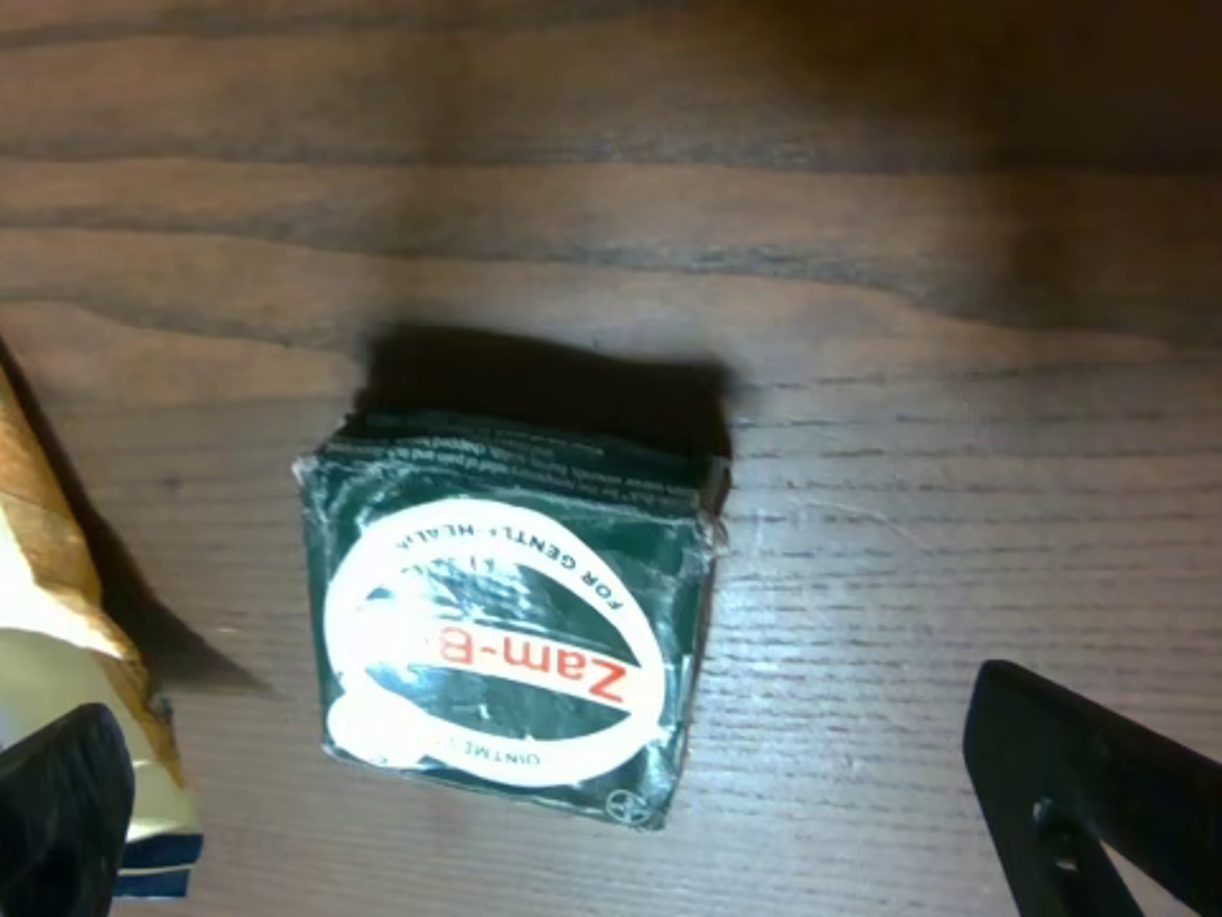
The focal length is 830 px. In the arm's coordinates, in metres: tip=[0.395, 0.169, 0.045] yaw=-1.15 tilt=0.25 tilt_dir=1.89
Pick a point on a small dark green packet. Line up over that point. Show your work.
Small dark green packet: at (510, 536)
Where the gripper would land: (570, 621)
Offset right in the picture: about -0.009 m
Offset up in the picture: about 0.013 m
Picture right, in the arm's axes = (cos(yaw), sin(yaw)) = (cos(-1.15), sin(-1.15)) = (0.408, -0.913)
Picture up, in the arm's axes = (-sin(yaw), cos(yaw)) = (0.913, 0.408)
Move = offset right * picture right + offset up * picture up = -0.009 * (0.408, -0.913) + 0.013 * (0.913, 0.408) = (0.008, 0.014) m
Goal = tip + move = (0.395, 0.169) + (0.008, 0.014) = (0.403, 0.183) m
Length of the move = sqrt(0.008^2 + 0.014^2) = 0.016 m
Lined up already (within 0.02 m)? 0.016 < 0.02, so yes
